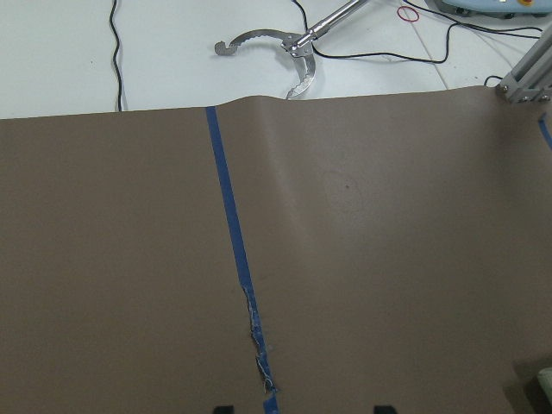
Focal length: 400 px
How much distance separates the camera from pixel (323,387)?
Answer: Estimated at 31.2 cm.
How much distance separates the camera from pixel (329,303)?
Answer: Estimated at 34.5 cm.
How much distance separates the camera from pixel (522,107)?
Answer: Estimated at 50.2 cm.
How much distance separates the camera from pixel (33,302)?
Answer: Estimated at 30.6 cm.
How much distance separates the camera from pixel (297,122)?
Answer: Estimated at 43.3 cm.
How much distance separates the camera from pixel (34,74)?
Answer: Estimated at 53.5 cm.
